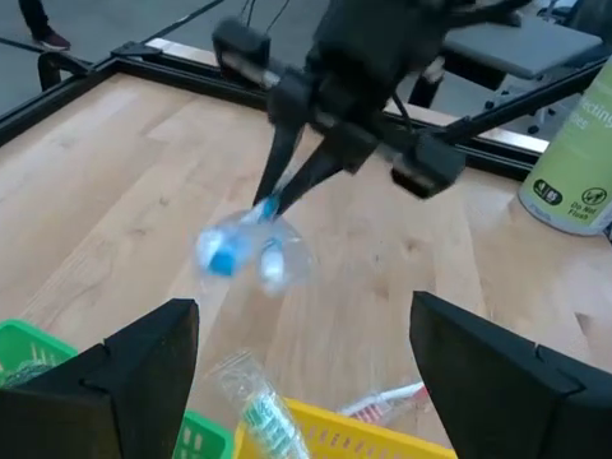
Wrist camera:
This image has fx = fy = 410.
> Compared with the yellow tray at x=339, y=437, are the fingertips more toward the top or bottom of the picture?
top
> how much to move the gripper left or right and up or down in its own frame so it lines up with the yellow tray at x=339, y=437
right by 1.3 in; down by 5.2 in
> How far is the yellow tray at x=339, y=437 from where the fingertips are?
6.2 in
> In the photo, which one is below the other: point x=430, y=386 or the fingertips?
point x=430, y=386
